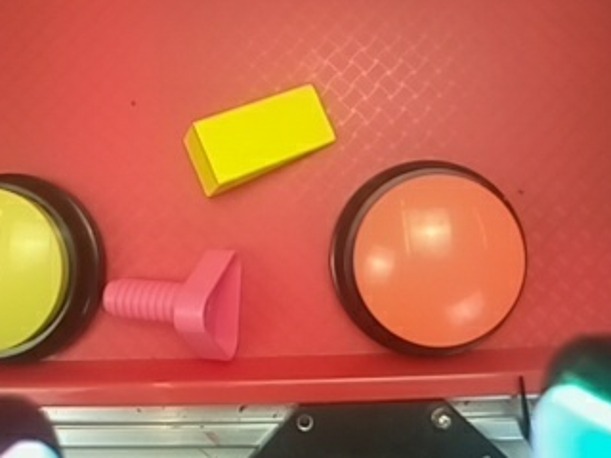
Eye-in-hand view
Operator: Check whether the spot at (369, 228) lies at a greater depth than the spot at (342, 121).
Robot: no
